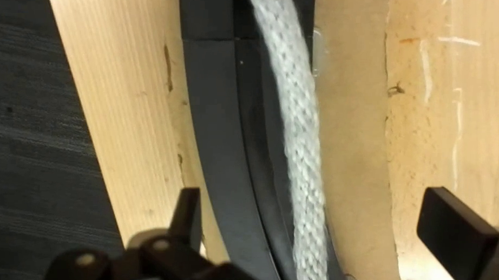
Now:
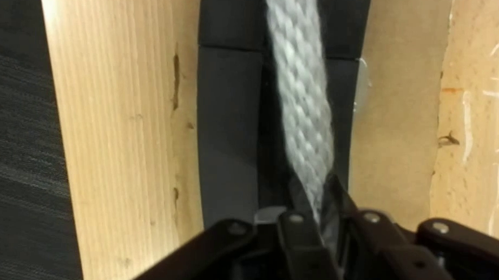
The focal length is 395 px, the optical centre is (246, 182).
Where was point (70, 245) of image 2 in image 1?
[110, 201]
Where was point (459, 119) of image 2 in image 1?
[418, 66]
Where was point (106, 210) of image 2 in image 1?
[129, 172]
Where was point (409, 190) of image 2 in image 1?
[363, 136]
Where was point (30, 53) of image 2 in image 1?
[44, 22]
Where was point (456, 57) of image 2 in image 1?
[411, 10]
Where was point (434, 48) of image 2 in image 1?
[372, 17]
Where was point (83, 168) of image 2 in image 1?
[105, 140]
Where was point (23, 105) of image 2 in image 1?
[46, 74]
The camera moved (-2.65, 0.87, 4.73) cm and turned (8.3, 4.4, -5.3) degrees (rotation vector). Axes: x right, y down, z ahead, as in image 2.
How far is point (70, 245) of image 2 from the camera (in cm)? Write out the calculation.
Match in image 1: (110, 201)
Lens distortion: small
Without the rotation = (110, 201) rotated by (-8.3, -4.4, 5.3) degrees = (69, 246)
Shift in x = 69 − 70 = -1 px, too small to triangulate
Estimated depth ≈ 121.4 cm
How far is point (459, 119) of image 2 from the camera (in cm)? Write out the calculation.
Match in image 1: (418, 66)
Lens distortion: small
Without the rotation = (418, 66) rotated by (-8.3, -4.4, 5.3) degrees = (386, 142)
Shift in x = 386 − 459 = -73 px
Pixels from centre = 386 − 246 = 140 px
Depth = (focal length × move right − pixels from centre × move ahead) / shift = (395 × (-2.65) − 140 × 4.73) / (-73) = (-1046.75 − 662.2) / (-73) = -1708.95 / (-73) = 23.4 cm
